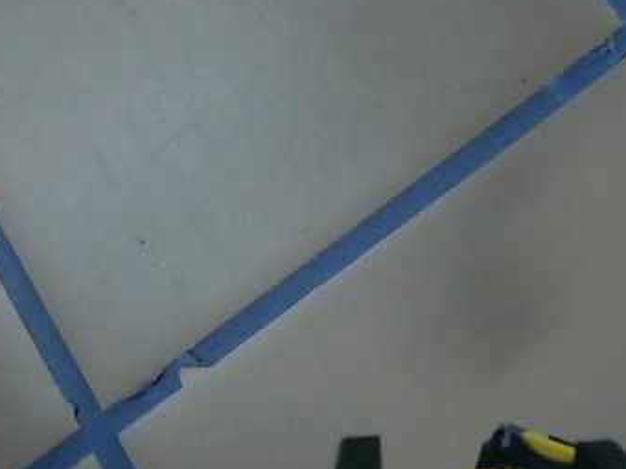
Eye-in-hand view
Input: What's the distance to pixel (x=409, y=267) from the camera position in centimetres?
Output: 29.5 centimetres.
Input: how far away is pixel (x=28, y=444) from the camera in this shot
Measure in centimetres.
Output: 32.8 centimetres.
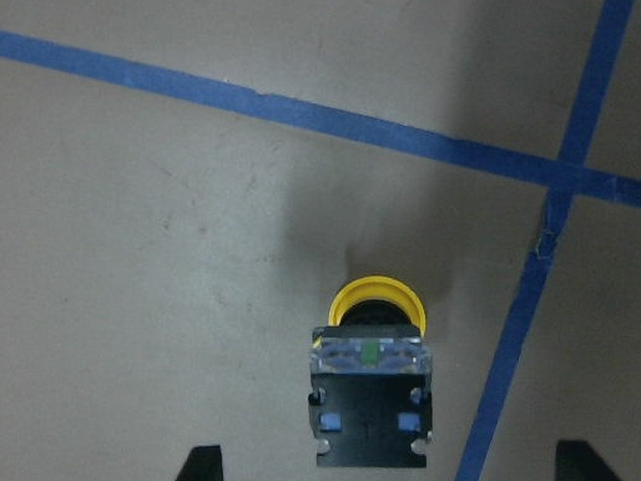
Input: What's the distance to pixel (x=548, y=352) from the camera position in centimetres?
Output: 22.0 centimetres.
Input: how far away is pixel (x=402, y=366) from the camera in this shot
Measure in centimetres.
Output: 15.2 centimetres.
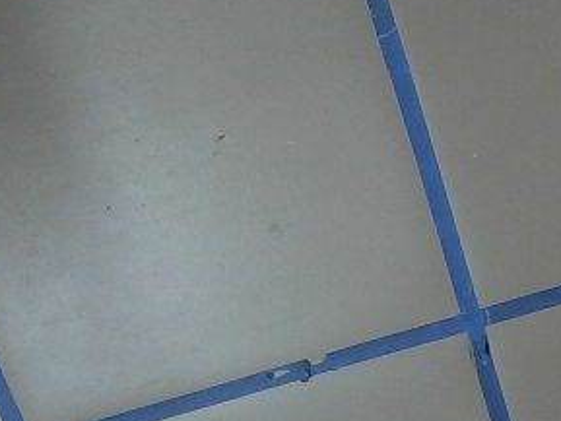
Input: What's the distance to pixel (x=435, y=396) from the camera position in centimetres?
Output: 47.9 centimetres.
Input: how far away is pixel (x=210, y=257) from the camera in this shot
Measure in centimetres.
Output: 46.9 centimetres.
